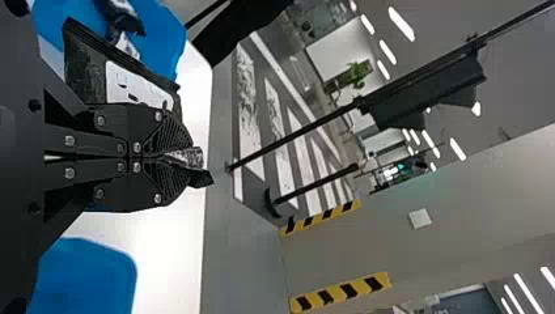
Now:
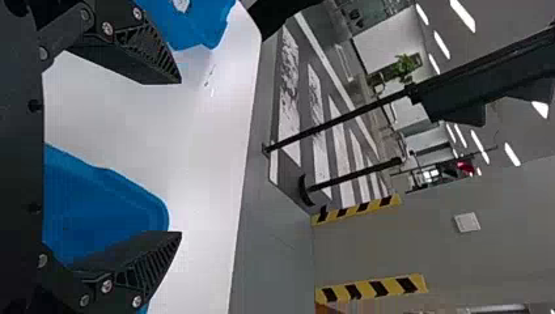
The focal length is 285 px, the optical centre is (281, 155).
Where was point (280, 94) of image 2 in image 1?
[239, 111]
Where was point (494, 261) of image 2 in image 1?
[445, 251]
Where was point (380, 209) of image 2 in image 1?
[343, 215]
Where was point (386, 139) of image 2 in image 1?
[346, 143]
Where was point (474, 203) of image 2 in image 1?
[425, 200]
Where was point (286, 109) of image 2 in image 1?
[245, 125]
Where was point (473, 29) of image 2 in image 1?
[412, 38]
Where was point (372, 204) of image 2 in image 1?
[335, 211]
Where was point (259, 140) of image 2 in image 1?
[222, 158]
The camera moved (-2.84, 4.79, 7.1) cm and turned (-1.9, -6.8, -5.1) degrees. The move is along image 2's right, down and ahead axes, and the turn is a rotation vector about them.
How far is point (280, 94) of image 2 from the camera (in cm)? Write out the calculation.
Match in image 1: (239, 111)
Lens distortion: small
With the camera's turn undone = (239, 111) rotated by (1.9, 6.8, 5.1) degrees = (277, 100)
Shift in y = 100 − 94 = 6 px, too small to triangulate
Depth by eye ≈ 298.2 cm
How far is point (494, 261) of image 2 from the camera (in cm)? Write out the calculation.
Match in image 1: (445, 251)
Lens distortion: small
With the camera's turn undone = (445, 251) rotated by (1.9, 6.8, 5.1) degrees = (481, 264)
Shift in x = 481 − 494 = -13 px
Pixels from centre = 481 − 281 = 200 px
Depth = (focal length × move right − pixels from centre × move ahead) ÷ shift = (285 × (-2.84) − 200 × 7.1) ÷ (-13) = (-809.4 − 1420) ÷ (-13) = -2229.4 ÷ (-13) = 171.5 cm
